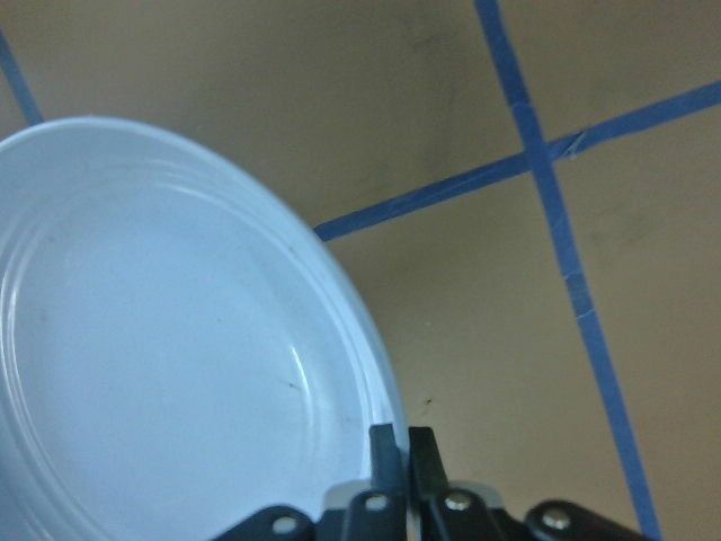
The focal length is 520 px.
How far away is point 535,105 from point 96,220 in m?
0.195

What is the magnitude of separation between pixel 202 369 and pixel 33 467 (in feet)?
0.294

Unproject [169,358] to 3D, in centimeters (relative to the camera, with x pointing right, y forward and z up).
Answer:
(-7.2, 19.5, -3.3)

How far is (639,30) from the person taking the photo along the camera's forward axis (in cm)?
23.1

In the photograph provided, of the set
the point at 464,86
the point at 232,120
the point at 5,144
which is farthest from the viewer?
the point at 232,120

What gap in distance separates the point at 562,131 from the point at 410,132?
71 mm

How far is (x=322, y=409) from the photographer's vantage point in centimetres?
18.6

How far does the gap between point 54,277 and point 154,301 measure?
0.042m

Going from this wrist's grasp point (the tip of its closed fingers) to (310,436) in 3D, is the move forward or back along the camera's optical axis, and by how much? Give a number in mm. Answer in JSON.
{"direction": "forward", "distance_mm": 29}

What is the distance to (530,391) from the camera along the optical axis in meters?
0.281

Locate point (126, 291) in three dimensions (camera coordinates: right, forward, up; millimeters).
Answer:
(-87, 193, -8)

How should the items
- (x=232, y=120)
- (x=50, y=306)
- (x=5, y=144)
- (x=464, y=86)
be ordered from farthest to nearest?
(x=232, y=120) > (x=464, y=86) > (x=50, y=306) > (x=5, y=144)

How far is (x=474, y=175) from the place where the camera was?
0.845 feet

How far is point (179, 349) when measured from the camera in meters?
0.193

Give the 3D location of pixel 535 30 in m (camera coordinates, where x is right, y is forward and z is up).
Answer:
(0.078, 0.237, 0.109)

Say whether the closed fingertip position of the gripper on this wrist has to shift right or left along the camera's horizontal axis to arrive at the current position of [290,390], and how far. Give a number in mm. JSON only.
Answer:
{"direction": "left", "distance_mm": 38}

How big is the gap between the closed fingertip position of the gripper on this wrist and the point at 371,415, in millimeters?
19

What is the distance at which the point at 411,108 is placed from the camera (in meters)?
0.255

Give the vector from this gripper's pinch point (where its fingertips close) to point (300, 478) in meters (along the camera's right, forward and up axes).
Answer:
(-0.035, 0.031, -0.018)

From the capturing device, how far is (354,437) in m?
0.182

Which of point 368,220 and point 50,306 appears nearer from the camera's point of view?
point 50,306

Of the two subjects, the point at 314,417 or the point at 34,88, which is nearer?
the point at 314,417

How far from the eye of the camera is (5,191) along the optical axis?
187 mm

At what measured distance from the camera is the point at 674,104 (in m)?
0.235

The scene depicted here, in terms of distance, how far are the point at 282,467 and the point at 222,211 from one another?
9.5 centimetres

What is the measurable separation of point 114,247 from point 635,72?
23.2 centimetres

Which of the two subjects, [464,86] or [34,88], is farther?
[34,88]
